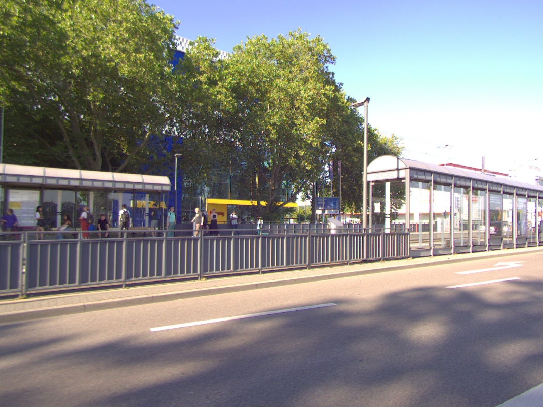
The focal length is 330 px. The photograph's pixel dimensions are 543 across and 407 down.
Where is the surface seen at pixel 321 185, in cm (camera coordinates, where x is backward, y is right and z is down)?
(-5116, 754, -270)

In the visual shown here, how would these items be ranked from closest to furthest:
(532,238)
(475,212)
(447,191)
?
(447,191)
(475,212)
(532,238)

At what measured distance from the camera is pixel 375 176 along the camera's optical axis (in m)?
11.8

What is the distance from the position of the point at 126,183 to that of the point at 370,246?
11.9m

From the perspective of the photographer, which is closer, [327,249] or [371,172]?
[327,249]

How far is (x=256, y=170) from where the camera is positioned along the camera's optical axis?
38.9 m

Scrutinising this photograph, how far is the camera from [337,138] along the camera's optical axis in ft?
133

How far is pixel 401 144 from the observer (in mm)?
56403

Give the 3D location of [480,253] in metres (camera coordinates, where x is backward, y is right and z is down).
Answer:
(-12.29, 7.56, 1.75)

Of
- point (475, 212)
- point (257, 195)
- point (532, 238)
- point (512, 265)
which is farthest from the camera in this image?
point (257, 195)

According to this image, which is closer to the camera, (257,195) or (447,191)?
(447,191)

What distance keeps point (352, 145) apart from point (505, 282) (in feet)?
104

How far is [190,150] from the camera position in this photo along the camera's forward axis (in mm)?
35580

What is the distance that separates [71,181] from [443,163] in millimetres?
15579

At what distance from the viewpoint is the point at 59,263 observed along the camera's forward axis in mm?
5170

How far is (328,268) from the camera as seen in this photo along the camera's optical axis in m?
8.00

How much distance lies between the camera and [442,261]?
10.5 m

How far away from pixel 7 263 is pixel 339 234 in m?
7.02

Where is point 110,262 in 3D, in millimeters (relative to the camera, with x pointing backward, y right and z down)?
(-5555, -2720, 948)

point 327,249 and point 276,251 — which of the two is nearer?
point 276,251

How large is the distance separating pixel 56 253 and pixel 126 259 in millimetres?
1052

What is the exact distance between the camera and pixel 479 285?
7.19 metres

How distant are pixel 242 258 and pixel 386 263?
421cm
